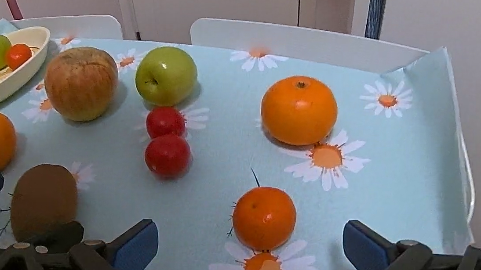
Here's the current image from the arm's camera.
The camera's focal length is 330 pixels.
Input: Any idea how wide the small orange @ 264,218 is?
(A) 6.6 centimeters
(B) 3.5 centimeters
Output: B
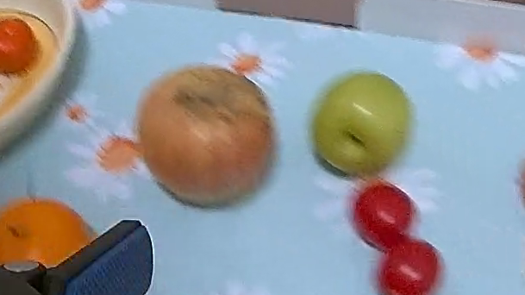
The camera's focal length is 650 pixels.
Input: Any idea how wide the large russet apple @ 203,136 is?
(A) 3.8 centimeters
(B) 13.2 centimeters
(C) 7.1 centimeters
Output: C
